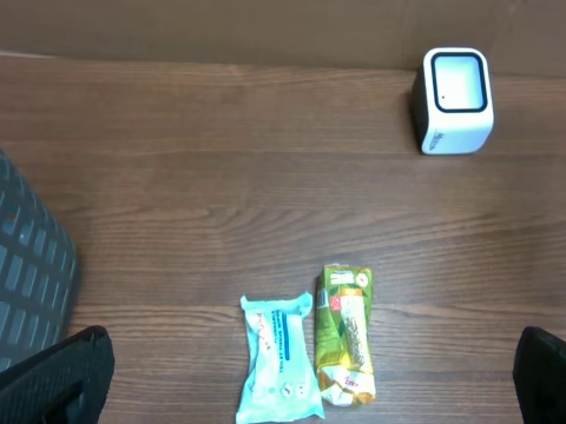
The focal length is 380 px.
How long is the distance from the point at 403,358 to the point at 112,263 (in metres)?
0.345

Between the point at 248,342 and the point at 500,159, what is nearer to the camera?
the point at 248,342

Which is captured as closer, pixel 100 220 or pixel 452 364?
pixel 452 364

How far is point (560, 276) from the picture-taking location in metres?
0.447

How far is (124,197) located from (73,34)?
11.25 inches

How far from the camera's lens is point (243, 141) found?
52.9 cm

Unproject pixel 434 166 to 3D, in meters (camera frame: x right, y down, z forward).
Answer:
(0.209, -0.063, 0.515)

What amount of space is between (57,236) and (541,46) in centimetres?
68.1

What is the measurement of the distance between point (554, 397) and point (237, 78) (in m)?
0.573

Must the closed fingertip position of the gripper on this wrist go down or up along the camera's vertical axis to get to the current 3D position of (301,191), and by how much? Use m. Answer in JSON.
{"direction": "up", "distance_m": 0.061}

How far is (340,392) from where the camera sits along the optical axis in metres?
0.359

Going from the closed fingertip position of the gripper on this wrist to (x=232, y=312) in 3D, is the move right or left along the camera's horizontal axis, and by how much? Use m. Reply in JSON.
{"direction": "left", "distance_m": 0.060}

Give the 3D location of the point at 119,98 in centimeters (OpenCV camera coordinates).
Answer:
(-23.2, -16.2, 55.9)

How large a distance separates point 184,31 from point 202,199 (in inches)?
10.42

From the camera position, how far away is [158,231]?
0.470 m

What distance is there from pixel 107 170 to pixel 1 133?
158 mm

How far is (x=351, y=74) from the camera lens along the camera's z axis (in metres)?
0.587

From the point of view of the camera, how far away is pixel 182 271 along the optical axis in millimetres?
449

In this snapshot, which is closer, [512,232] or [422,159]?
[512,232]

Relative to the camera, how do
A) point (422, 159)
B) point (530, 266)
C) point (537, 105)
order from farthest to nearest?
point (537, 105)
point (422, 159)
point (530, 266)

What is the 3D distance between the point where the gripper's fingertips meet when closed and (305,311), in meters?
0.335

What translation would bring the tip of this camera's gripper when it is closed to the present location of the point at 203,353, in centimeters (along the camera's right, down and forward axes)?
(-8.9, 11.6, 31.4)

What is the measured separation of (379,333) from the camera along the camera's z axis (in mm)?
418

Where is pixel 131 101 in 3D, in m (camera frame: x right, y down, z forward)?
(-0.214, -0.156, 0.556)

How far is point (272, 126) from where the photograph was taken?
1.775 feet

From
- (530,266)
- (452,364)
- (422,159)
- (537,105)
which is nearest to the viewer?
(452,364)

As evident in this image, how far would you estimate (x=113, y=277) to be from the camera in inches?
17.51
